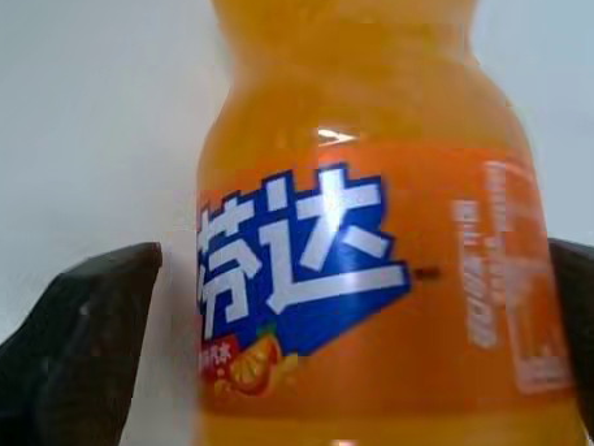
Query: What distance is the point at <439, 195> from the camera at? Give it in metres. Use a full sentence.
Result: The point at <439, 195> has a depth from the camera of 0.074 metres.
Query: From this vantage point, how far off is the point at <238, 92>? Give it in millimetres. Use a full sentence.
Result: The estimated depth of the point at <238, 92> from the camera is 89 millimetres.
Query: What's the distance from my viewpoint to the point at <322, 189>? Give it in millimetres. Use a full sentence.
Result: From where the picture was taken, the point at <322, 189> is about 70 millimetres away.
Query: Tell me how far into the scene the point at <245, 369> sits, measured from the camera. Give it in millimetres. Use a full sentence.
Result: The distance between the lens and the point at <245, 369> is 70 millimetres.
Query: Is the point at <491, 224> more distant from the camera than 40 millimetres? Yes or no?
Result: yes
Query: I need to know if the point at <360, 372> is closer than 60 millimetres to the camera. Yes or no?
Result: no
